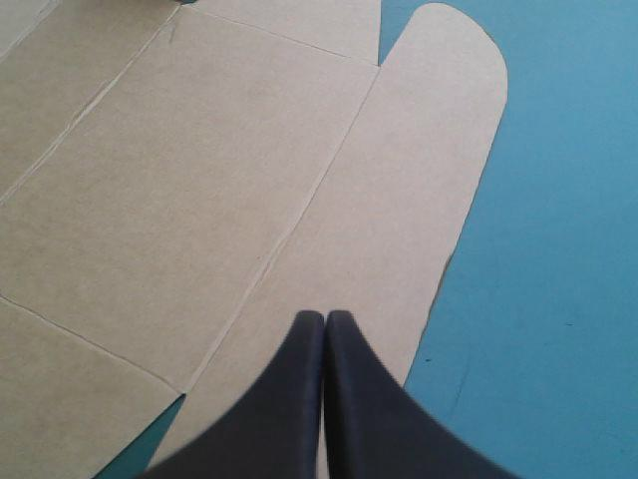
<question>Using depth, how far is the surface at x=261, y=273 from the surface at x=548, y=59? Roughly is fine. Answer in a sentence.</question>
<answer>It's about 25 centimetres.</answer>
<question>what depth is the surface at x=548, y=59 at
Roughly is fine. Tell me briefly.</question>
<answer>35 centimetres from the camera.</answer>
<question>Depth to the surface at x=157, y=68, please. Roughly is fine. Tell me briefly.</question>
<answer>33 centimetres, roughly.</answer>
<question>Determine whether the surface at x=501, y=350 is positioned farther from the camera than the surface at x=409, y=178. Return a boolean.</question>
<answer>false</answer>
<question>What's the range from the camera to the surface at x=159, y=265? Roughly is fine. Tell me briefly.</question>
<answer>Maybe 26 centimetres.</answer>
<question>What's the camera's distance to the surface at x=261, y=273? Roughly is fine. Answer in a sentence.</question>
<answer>The depth is 26 centimetres.</answer>
